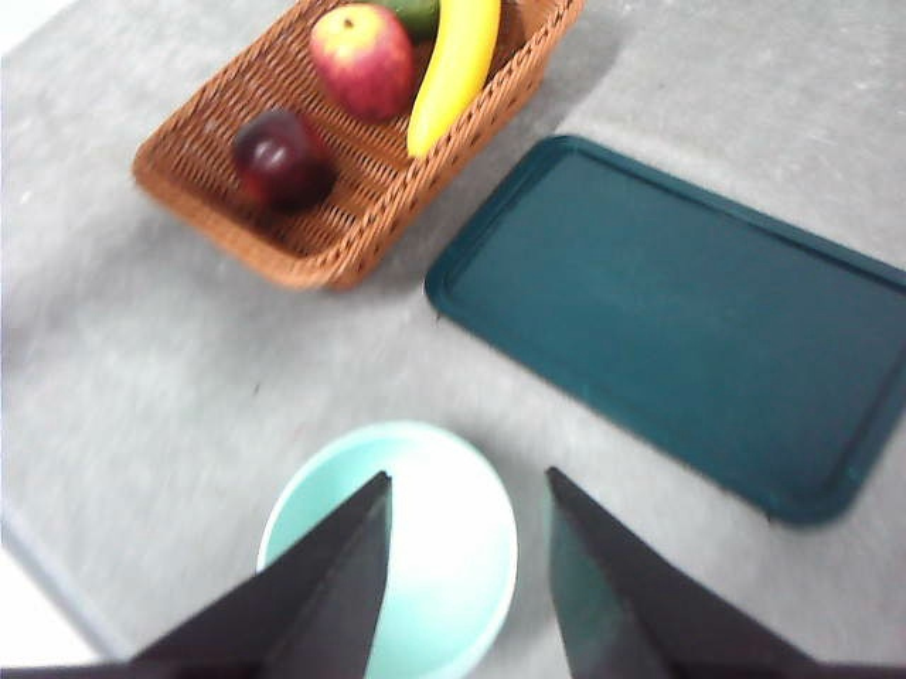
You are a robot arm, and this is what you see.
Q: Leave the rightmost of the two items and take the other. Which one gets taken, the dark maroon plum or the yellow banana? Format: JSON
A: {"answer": "the dark maroon plum"}
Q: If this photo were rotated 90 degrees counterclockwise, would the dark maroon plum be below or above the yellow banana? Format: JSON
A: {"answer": "below"}
